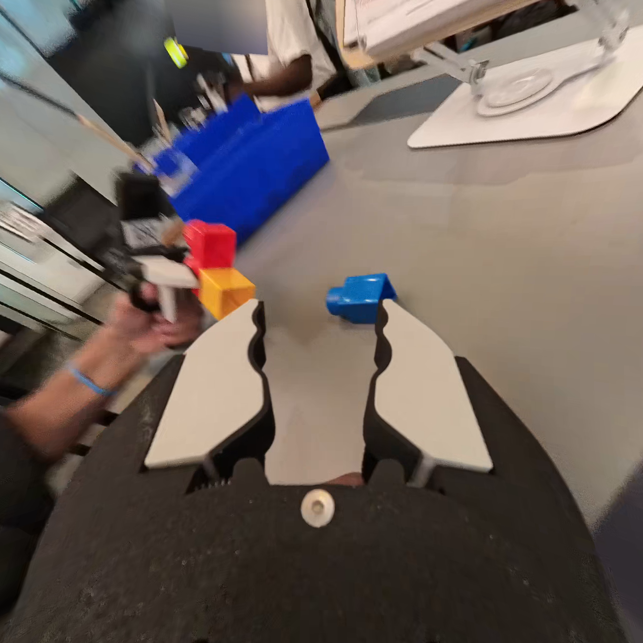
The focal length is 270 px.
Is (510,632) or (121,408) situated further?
(121,408)

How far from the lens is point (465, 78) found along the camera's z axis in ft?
1.169

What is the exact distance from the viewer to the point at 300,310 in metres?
0.302

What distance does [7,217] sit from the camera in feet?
6.804

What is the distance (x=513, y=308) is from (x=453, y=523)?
184 millimetres

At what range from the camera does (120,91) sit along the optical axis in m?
2.845

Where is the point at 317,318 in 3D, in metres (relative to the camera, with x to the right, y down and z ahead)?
(-0.004, -0.003, 0.281)

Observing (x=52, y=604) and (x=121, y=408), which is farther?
(x=121, y=408)

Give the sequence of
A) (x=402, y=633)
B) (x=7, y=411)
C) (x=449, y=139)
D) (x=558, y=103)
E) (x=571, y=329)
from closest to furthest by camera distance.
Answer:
(x=402, y=633), (x=571, y=329), (x=558, y=103), (x=449, y=139), (x=7, y=411)

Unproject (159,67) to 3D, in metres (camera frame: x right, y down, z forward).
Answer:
(-1.747, -2.737, 2.910)

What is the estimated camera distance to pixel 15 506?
32.4 centimetres

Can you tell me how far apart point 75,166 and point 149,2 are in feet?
7.279

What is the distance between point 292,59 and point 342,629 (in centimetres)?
144.0

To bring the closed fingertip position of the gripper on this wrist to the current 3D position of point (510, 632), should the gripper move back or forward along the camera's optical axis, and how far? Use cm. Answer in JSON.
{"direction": "back", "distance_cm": 10.6}

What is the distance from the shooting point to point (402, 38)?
0.857 ft

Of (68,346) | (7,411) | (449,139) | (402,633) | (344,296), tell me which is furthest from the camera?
(68,346)

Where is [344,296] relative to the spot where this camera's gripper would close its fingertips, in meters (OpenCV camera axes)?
(0.021, -0.012, 0.090)

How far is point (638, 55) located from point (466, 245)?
0.841 ft

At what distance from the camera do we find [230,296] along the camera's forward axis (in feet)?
0.723

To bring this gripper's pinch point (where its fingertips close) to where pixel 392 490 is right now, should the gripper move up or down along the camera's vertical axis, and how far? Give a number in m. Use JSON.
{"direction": "down", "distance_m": 0.042}

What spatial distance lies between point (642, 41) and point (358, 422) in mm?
458

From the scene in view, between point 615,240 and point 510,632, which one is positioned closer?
point 510,632

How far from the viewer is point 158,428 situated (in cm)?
6.7

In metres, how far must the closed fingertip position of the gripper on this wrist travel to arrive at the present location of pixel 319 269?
0.194

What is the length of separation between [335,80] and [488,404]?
1.526m

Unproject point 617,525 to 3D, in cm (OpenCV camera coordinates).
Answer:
(12.6, 8.7, 11.5)

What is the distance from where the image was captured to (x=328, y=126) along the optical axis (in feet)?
2.143
